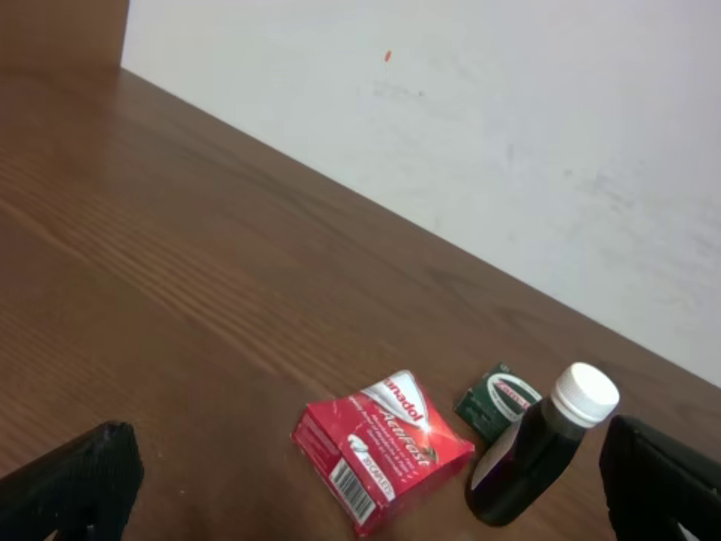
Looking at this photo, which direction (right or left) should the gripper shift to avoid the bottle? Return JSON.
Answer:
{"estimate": "left"}
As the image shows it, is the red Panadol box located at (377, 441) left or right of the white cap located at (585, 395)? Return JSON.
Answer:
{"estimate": "left"}
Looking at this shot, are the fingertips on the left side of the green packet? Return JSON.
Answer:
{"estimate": true}
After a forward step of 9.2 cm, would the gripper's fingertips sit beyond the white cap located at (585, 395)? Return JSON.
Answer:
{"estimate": false}
